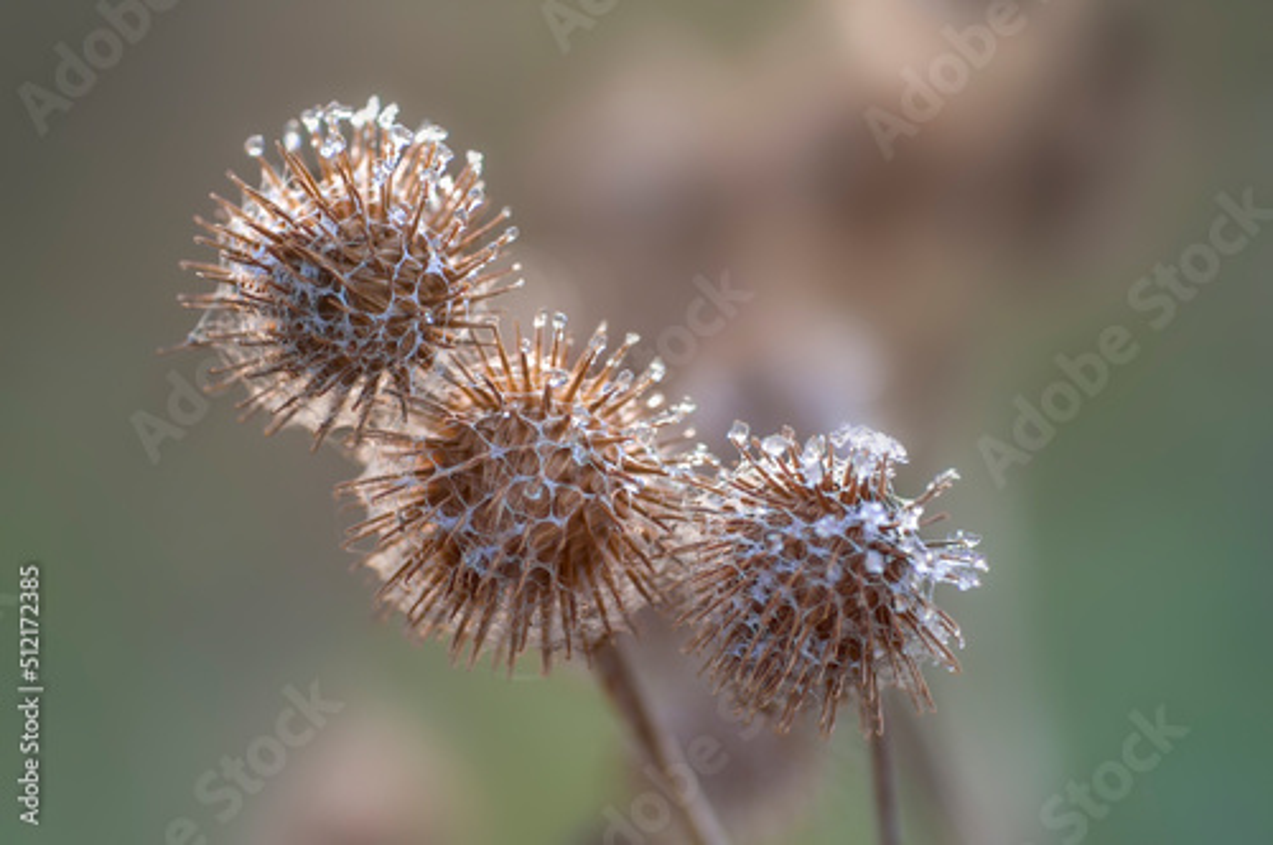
Camera distance of the spiky seed pod at (528, 500)? Answer in a sentence.
The camera is 13.2 cm from the spiky seed pod at (528, 500).
what depth is the burdock plant at (347, 268) at
Tell me briefly.
Approximately 13.1 cm.
How far is the spiky seed pod at (528, 500) from the burdock plant at (347, 268)? Tell me briefly.
Best guess: 2.0 cm.
Checking: how far is the surface at (905, 619) from my camera right now? Tell me briefly.
Somewhere near 13.1 cm.
Is the surface at (220, 253) in excess of 10 cm from the lens? Write 1 for yes and 0 for no.
1
Give me the depth of the surface at (375, 141). Answer in a sentence.
Its depth is about 13.6 cm.
Are the camera and the surface at (637, 528) more than 23 cm apart? Write 1 for yes and 0 for no.
0
What is the distance between the surface at (637, 528) and the surface at (905, 619), measured point to point? Tell me briefly.
Close to 2.0 cm.
